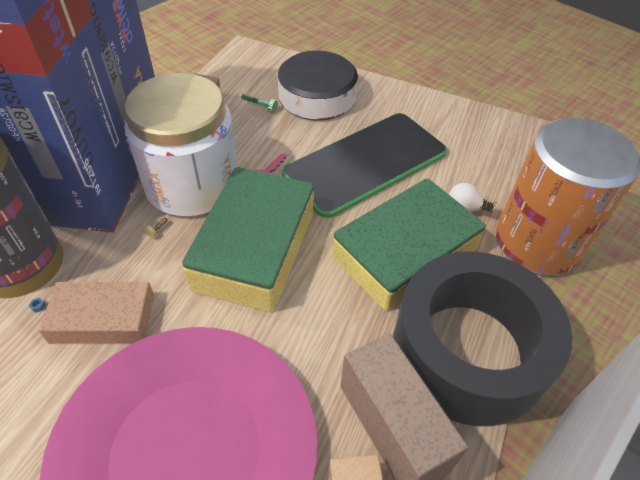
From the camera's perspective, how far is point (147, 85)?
17.22 inches

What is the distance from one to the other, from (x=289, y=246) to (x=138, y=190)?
6.83 inches

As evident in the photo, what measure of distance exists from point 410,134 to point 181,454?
36.4 cm

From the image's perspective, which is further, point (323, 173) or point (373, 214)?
point (323, 173)

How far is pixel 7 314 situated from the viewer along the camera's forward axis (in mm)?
409

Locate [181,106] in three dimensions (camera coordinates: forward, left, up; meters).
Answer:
(0.421, 0.109, 0.105)

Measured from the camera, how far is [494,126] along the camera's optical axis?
567mm

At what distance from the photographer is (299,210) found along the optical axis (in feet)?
1.419

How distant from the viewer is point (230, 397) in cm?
36.8

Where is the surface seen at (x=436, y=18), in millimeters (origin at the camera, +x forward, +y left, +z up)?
(709, -155, 294)

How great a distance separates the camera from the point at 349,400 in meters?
0.369

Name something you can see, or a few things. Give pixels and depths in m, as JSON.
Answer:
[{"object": "can", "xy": [317, 85], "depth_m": 0.546}]

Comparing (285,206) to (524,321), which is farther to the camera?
(285,206)

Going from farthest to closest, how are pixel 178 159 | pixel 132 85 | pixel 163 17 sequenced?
pixel 163 17 > pixel 132 85 > pixel 178 159

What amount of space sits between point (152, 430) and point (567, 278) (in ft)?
1.128

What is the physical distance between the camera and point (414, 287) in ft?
1.235

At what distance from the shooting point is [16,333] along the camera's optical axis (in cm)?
39.9

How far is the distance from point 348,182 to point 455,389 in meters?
0.227
